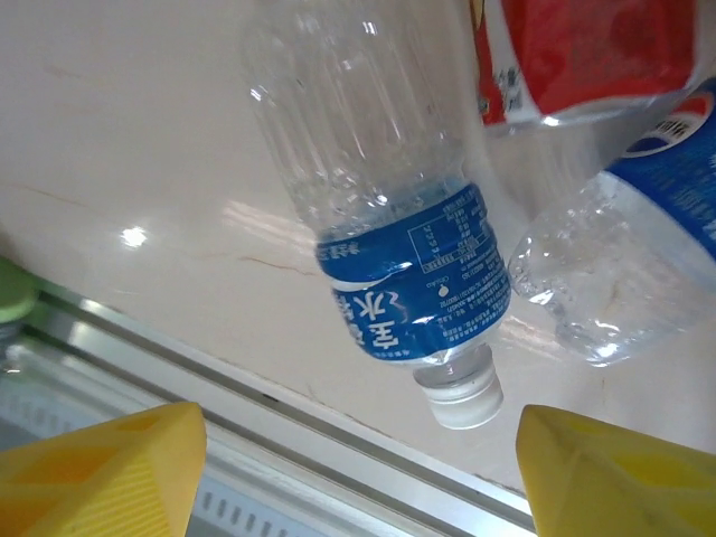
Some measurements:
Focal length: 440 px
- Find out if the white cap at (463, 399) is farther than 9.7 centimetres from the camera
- Yes
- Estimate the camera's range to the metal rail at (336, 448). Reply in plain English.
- The distance from the camera to the metal rail at (336, 448) comes out to 24.5 centimetres.
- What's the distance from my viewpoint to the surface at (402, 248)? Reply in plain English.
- From the lens, the surface at (402, 248) is about 13.6 centimetres away.
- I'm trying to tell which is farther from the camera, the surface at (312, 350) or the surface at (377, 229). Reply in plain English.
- Of the two, the surface at (312, 350) and the surface at (377, 229), the farther is the surface at (312, 350).
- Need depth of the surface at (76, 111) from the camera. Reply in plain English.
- Looking through the camera, the surface at (76, 111) is about 21.8 centimetres away.
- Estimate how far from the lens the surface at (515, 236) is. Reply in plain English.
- Looking through the camera, the surface at (515, 236) is about 18.5 centimetres away.
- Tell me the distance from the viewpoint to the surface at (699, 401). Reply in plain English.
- The scene depth at the surface at (699, 401) is 18.8 centimetres.
